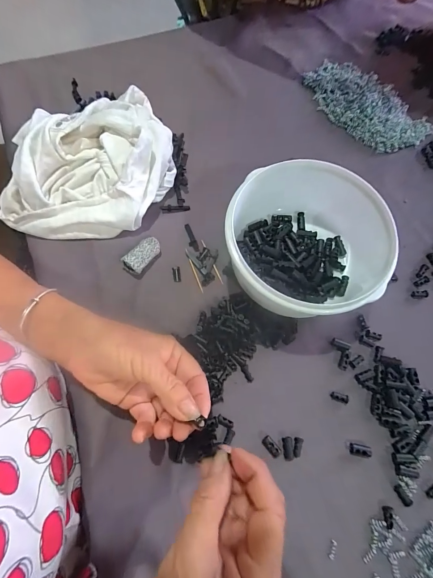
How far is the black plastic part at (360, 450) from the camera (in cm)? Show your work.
Edge pixels: (347, 447), (372, 453)
Actual span ~ 2.4 cm
Span in the image = sqrt((372 - 347)**2 + (453 - 447)**2) = 26 px
Focal length ~ 290 px
Distance = focal length * actual span / span in the image = 290 * 2.4 / 26 = 26.8 cm
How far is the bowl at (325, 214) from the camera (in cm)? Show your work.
Edge pixels: (225, 238), (398, 238)
Actual span ~ 18.4 cm
Span in the image = 398 - 225 = 173 px
Distance = focal length * actual span / span in the image = 290 * 18.4 / 173 = 30.8 cm
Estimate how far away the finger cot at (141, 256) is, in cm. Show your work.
Edge pixels: (125, 269), (158, 241)
Actual span ~ 5.0 cm
Span in the image = sqrt((158 - 125)**2 + (269 - 241)**2) = 43 px
Distance = focal length * actual span / span in the image = 290 * 5.0 / 43 = 33.7 cm
